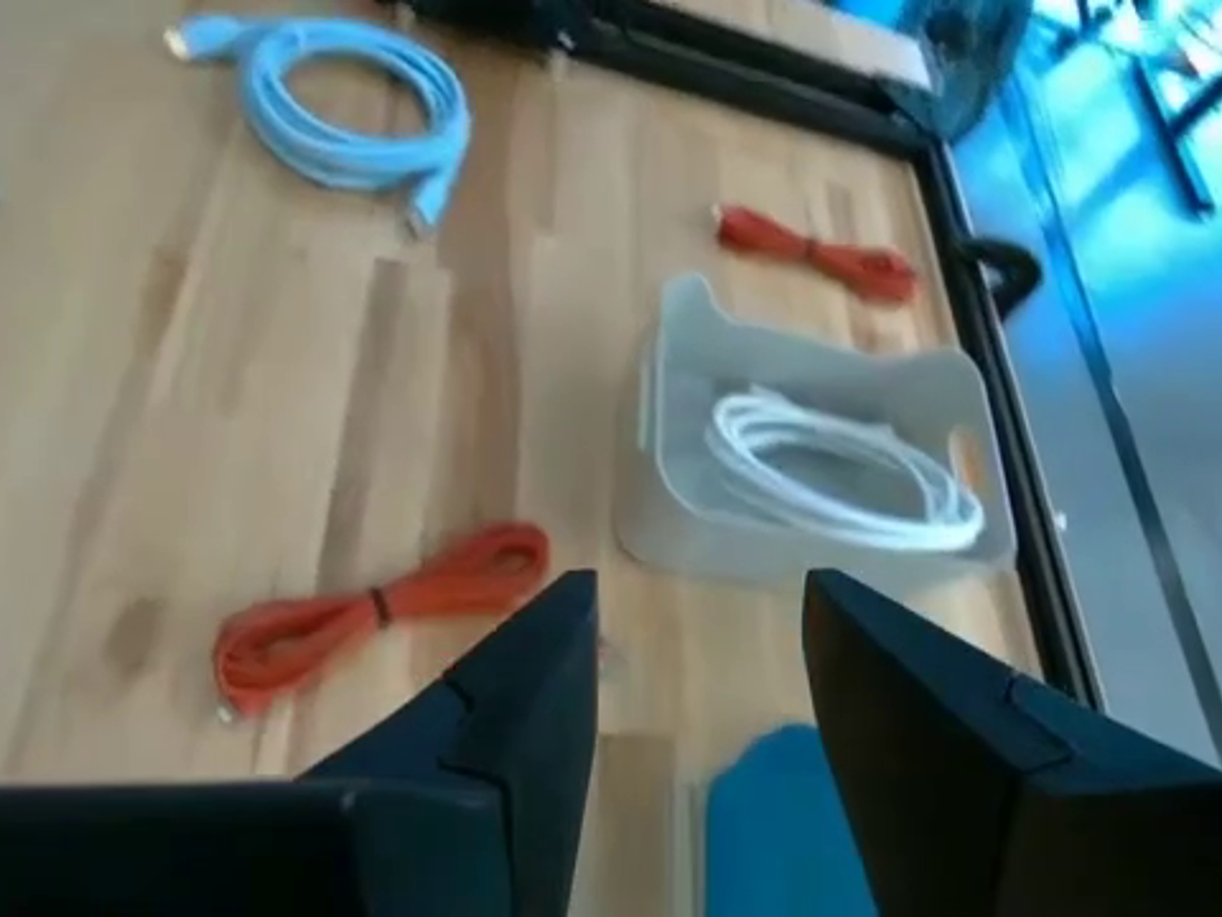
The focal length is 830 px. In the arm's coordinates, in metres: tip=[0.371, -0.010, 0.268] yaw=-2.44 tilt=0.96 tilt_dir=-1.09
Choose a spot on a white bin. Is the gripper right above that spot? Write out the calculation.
White bin: pixel (688, 531)
Spot straight below the gripper: (451, 853)
Offset right in the picture ≈ 0.085 m
Offset up in the picture ≈ 0.131 m
Picture right, in the arm's axes = (cos(yaw), sin(yaw)) = (cos(-2.44), sin(-2.44)) = (-0.764, -0.645)
Picture up, in the arm's axes = (-sin(yaw), cos(yaw)) = (0.645, -0.764)
Move = offset right · picture right + offset up · picture up = 0.085 · (-0.764, -0.645) + 0.131 · (0.645, -0.764) = (0.020, -0.155) m
Target = tip + move = (0.371, -0.010) + (0.020, -0.155) = (0.391, -0.165) m
Length of the move = √(0.020² + (-0.155)²) = 0.156 m
Lined up (within 0.02 m)? 0.156 ≥ 0.02, so no
